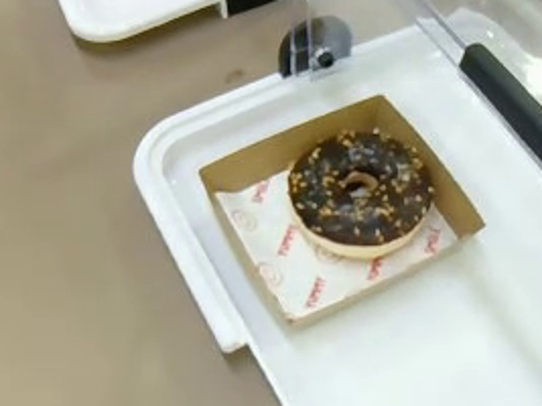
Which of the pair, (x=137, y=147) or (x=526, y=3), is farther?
(x=137, y=147)

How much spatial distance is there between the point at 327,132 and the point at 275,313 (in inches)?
5.41

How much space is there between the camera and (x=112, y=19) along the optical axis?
24.42 inches

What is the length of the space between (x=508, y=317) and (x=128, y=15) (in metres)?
0.404

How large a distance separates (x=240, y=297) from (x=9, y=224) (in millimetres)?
192

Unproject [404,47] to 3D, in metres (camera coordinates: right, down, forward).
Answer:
(0.101, -0.122, 0.558)

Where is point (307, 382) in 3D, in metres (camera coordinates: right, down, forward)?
(0.020, 0.104, 0.420)

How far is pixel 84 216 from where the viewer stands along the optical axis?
516 mm

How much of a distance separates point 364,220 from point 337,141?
6.9 centimetres

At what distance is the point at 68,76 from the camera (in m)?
0.596

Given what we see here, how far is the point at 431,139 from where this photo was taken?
523 millimetres

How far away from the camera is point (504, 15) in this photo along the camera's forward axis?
0.342 m

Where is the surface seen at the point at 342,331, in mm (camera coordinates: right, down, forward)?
(43, 79, 447)

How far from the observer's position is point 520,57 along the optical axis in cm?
31.8

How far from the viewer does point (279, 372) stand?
41.5cm

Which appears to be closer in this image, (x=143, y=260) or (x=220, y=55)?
(x=143, y=260)

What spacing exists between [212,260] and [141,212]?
0.077m

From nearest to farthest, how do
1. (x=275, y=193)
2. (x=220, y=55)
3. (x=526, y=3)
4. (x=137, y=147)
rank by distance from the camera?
(x=526, y=3)
(x=275, y=193)
(x=137, y=147)
(x=220, y=55)

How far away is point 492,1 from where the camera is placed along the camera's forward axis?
350 mm

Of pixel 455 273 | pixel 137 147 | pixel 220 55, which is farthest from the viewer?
pixel 220 55

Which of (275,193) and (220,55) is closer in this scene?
(275,193)

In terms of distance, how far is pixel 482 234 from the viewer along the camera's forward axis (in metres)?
0.477

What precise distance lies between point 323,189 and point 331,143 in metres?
0.041
